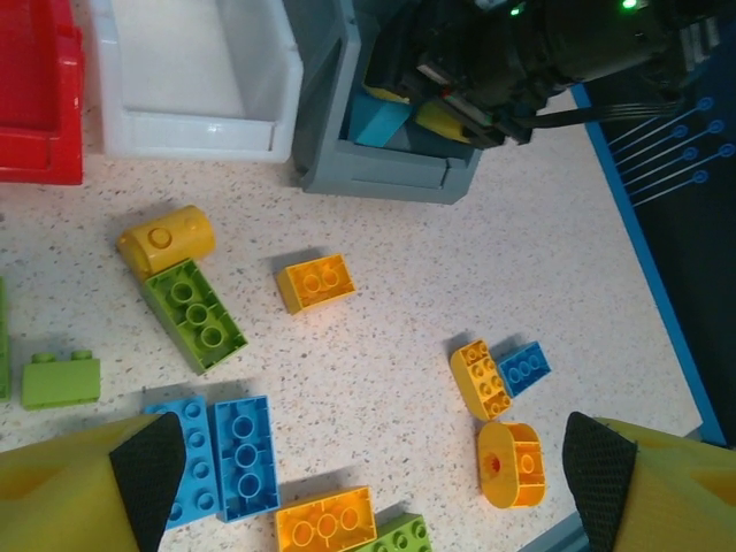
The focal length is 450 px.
> Using the usual image convention with the origin at the top-left corner, which has a smaller row index: the orange brick near x=323, y=522 or the long green brick near x=192, y=313?
the long green brick
> For someone standing across from the camera and looking straight back at it, is the orange brick near x=323, y=522 to the left or right of the small green brick near x=60, y=380?
left
> To have a horizontal scan of the image reach the orange brick near x=323, y=522 only after the long green brick near x=192, y=313, should it begin at the right or left edge?
left
> In a horizontally flipped copy of this photo, which side would the long green brick near x=192, y=313 be on compared with the small green brick near x=60, y=380, right or left?
left
> If you slide a sheet of paper up over the printed photo from its bottom edge, which of the long green brick near x=192, y=313 or the orange brick near x=323, y=522 gets hidden first?
the orange brick
